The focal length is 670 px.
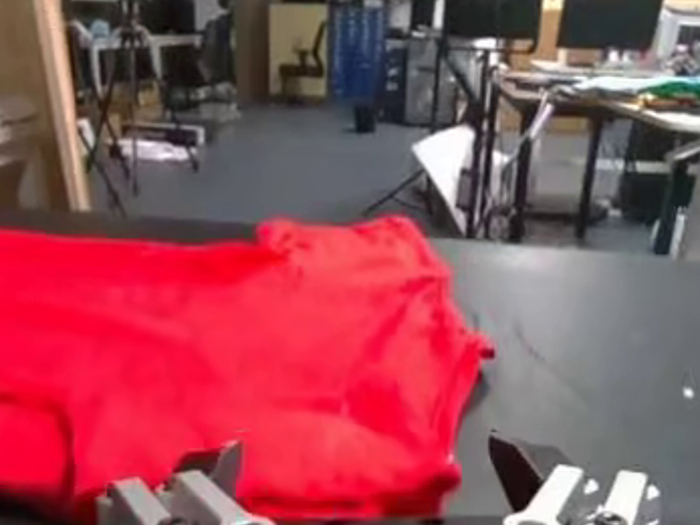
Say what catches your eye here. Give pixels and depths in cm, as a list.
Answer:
- red T-shirt [134, 348]: 38.2 cm

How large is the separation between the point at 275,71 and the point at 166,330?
7203 mm

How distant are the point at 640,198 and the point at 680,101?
2.250 metres

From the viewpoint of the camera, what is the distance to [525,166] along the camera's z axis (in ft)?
6.940

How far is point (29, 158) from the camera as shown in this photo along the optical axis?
4.099 ft

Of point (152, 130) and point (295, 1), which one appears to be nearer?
point (152, 130)

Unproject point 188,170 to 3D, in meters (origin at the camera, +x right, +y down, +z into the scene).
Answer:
(-1.057, -0.596, 4.366)

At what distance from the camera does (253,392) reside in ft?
1.125

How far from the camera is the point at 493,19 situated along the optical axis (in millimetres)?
2084

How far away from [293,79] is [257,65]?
412 mm

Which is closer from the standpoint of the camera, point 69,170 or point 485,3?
point 69,170

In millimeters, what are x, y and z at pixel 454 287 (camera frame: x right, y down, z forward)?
(80, 20, 509)

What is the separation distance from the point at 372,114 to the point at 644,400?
5.878m

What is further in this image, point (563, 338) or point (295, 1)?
point (295, 1)

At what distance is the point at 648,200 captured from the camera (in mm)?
3664

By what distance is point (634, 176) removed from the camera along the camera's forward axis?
12.068 ft

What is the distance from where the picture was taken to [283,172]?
4.395 metres

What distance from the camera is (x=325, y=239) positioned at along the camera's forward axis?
0.577 meters
